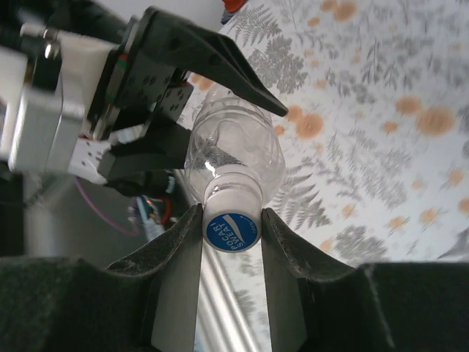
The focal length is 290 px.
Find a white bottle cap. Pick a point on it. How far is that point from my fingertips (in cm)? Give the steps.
Where the fingertips would meet: at (232, 212), depth ≈ 14.9 cm
White bottle cap: at (233, 194), depth ≈ 13.5 cm
Ahead = object depth − fingertip depth = 13.5 − 14.9 = -1.4 cm
Right of the fingertips ≈ 0.1 cm
Down from the fingertips ≈ -1.0 cm
Straight-line distance = √(ahead² + right² + down²) = √((-1.4)² + 0.1² + (-1.0)²) = 1.7 cm
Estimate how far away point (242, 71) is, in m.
0.212
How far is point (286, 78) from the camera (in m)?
0.532
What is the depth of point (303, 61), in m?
0.521
